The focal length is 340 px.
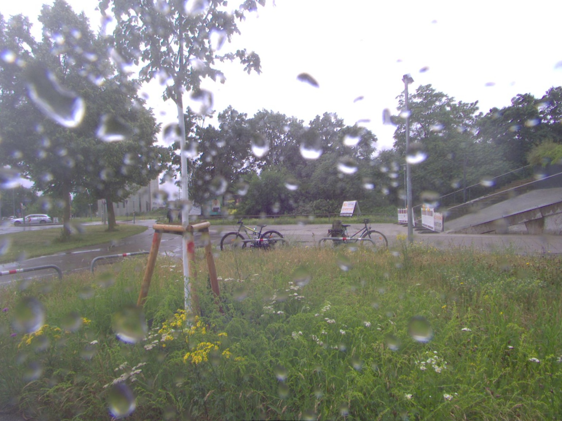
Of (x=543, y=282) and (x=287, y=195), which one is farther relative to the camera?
(x=287, y=195)

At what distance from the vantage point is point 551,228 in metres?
13.2

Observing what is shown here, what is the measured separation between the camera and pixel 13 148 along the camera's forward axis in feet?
48.7

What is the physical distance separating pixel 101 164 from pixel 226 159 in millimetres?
32494

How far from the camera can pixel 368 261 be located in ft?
22.5

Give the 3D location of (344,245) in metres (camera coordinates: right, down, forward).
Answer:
(1.47, 0.78, 8.02)

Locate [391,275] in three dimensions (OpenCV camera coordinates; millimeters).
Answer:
(1870, 1060, 5820)

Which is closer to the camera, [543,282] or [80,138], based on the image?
[543,282]

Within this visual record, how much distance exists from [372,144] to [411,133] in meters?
39.8

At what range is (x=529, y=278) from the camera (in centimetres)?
446

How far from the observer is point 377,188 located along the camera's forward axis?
43.0 meters

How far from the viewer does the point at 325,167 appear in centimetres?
4313

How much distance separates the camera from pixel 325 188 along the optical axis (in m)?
41.3

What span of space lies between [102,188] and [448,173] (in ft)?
113

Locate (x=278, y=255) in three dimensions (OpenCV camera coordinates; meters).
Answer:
(-0.05, 1.00, 7.82)

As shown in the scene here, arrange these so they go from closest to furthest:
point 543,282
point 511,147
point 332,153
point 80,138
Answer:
point 543,282, point 80,138, point 511,147, point 332,153

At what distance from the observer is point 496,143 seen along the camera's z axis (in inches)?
1489

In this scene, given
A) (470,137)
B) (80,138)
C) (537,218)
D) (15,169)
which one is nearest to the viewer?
(537,218)

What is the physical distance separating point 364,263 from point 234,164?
1996 inches

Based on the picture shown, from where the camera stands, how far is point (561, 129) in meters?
36.7

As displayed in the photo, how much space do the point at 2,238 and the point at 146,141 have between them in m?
11.3

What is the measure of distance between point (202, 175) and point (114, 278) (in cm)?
4543

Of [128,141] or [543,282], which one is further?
[128,141]
